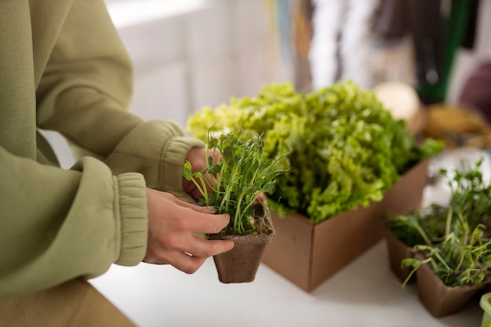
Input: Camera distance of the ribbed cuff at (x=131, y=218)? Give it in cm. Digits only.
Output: 78.2
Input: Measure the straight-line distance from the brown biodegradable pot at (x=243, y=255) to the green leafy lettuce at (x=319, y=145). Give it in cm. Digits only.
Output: 26.1
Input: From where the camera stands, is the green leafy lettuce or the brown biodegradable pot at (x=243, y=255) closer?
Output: brown biodegradable pot
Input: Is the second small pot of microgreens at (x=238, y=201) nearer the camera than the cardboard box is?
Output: Yes.
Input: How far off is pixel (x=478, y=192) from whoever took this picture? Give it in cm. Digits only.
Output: 105.3
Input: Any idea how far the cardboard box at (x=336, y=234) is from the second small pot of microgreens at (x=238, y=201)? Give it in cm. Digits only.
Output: 24.2
